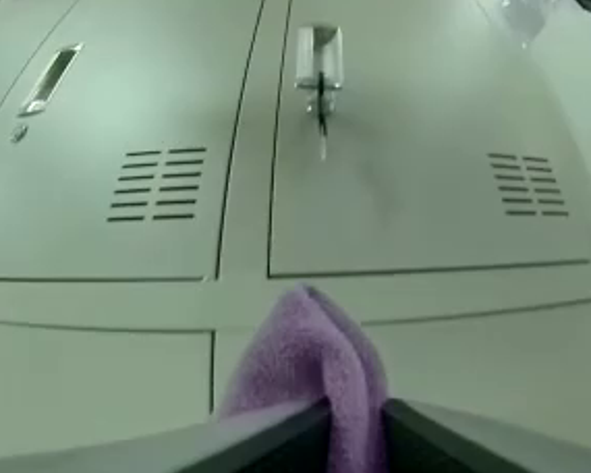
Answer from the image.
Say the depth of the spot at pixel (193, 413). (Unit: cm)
Approximately 16.3 cm
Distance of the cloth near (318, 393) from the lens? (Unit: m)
Approximately 0.109 m
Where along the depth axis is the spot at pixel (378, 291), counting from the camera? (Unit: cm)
Approximately 18.6 cm
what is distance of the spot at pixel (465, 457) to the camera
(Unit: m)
Approximately 0.058 m
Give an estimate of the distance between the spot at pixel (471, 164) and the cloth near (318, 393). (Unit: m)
Approximately 0.211 m
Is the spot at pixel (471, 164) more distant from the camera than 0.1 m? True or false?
True
